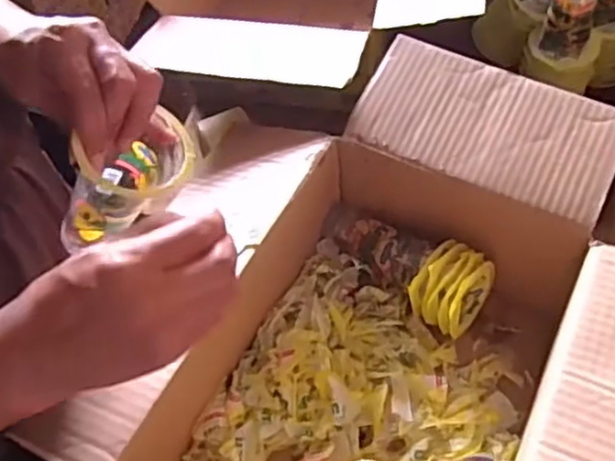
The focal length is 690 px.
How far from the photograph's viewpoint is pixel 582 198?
0.561 meters

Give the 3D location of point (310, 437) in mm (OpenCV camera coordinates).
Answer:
(3, 164, 595)

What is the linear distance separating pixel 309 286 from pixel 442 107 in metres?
0.208

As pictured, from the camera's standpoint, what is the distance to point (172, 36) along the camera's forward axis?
691 mm

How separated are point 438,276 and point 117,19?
4.388 feet

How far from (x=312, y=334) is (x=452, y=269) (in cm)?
13.3

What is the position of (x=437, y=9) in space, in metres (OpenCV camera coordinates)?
(0.136, -0.231, 0.694)

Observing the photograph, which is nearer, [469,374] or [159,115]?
[159,115]

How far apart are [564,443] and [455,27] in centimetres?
54.5

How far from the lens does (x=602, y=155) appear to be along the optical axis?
1.856 ft

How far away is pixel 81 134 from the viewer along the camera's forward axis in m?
0.405

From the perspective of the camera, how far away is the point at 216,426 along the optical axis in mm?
583

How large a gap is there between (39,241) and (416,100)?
336mm

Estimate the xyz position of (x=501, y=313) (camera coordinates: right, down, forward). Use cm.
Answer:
(18.2, 7.5, 66.0)

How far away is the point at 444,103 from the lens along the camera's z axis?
0.615m

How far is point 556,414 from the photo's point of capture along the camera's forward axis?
18.97 inches

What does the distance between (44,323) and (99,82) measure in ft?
0.464

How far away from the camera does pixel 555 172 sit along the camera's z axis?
0.571 metres

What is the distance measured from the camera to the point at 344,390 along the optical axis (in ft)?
1.948
